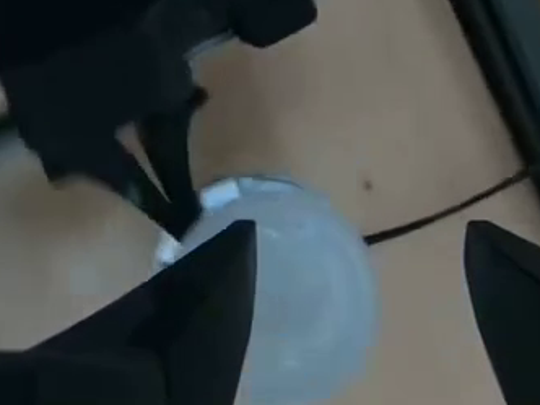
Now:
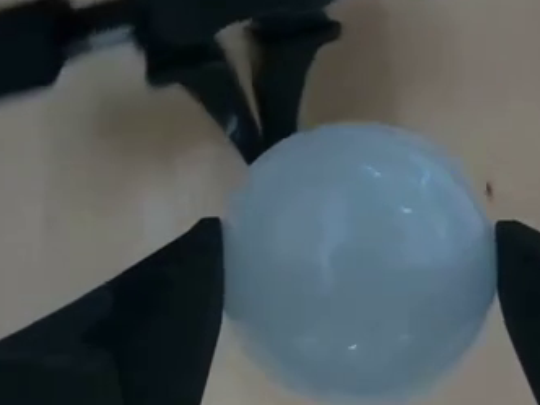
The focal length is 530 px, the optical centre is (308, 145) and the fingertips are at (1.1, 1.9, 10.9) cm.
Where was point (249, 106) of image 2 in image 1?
[149, 177]
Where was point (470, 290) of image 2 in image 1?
[371, 295]
